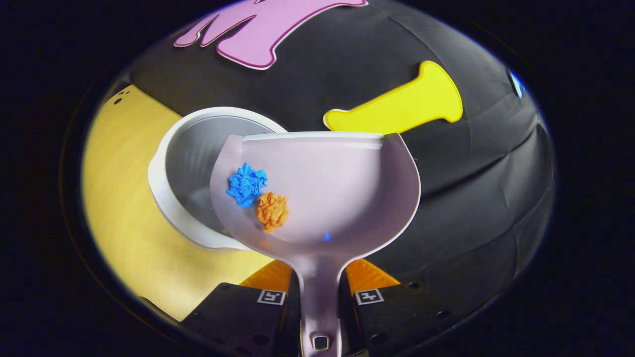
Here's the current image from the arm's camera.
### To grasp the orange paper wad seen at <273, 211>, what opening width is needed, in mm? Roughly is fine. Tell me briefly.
I'd put it at 32 millimeters.

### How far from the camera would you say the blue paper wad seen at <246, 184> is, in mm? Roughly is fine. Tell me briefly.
I'd estimate 154 millimeters.

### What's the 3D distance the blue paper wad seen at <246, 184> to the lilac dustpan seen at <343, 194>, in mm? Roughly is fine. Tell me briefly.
It comes to 101 millimeters.

